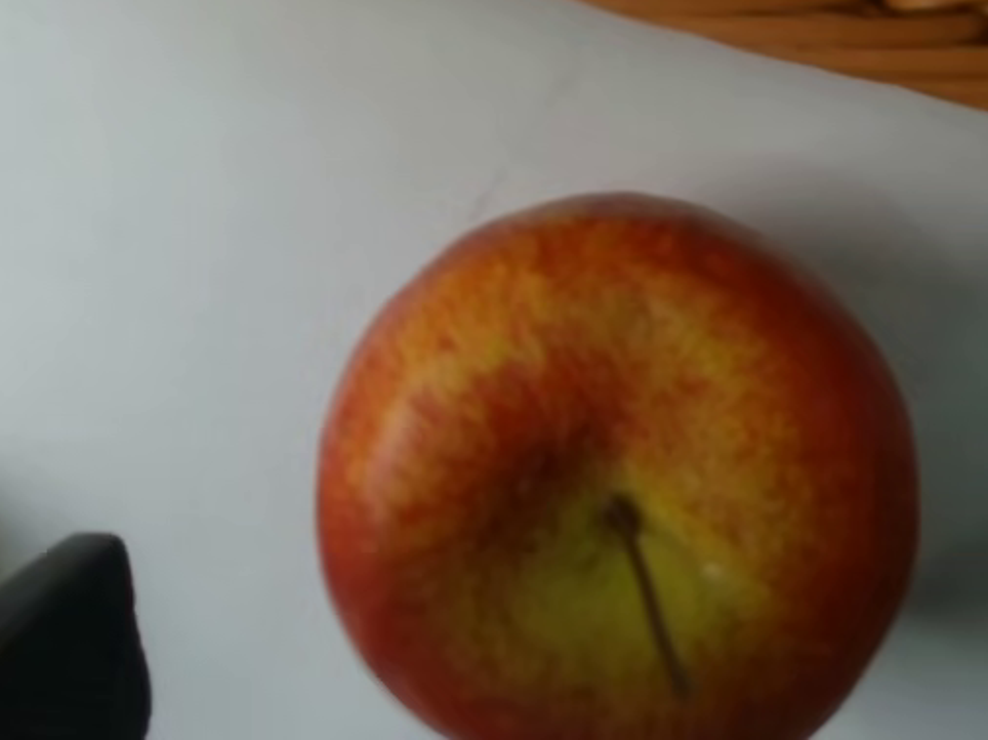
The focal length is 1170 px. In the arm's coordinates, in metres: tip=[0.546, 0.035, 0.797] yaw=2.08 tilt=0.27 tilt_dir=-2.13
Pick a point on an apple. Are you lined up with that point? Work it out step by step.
Apple: pixel (616, 467)
Going straight down, the gripper lands at: (603, 523)
Offset right in the picture: about 0.001 m
Offset up in the picture: about 0.006 m
Picture right, in the arm's axes = (cos(yaw), sin(yaw)) = (cos(2.08), sin(2.08)) = (-0.487, 0.873)
Picture up, in the arm's axes = (-sin(yaw), cos(yaw)) = (-0.873, -0.487)
Move = offset right * picture right + offset up * picture up = 0.001 * (-0.487, 0.873) + 0.006 * (-0.873, -0.487) = (-0.006, -0.002) m
Target = tip + move = (0.546, 0.035) + (-0.006, -0.002) = (0.540, 0.033) m
Distance to move = sqrt((-0.006)^2 + (-0.002)^2) = 0.006 m
Lined up (within 0.02 m)? 0.006 < 0.02, so yes
